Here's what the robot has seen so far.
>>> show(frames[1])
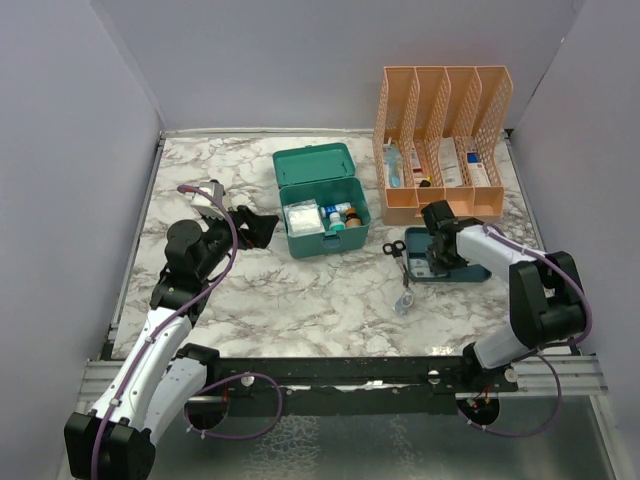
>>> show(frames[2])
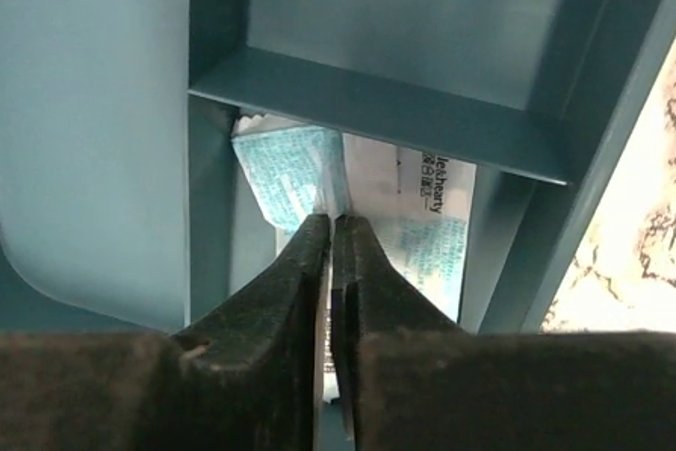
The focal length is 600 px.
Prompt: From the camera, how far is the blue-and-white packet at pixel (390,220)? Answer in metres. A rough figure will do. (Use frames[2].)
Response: About 0.14 meters.

